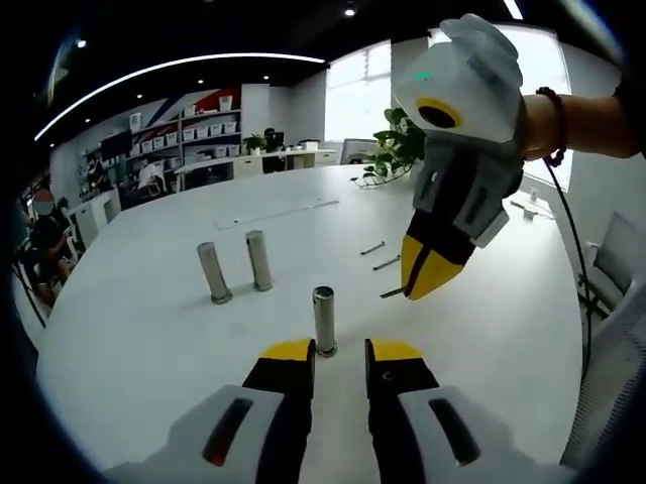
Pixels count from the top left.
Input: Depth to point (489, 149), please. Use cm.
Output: Estimated at 9.9 centimetres.
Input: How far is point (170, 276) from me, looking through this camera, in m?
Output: The depth is 0.233 metres.
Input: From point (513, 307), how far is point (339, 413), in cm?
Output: 23.3 centimetres or so.
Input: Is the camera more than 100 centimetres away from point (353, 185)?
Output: no
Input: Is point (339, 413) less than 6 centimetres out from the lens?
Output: no
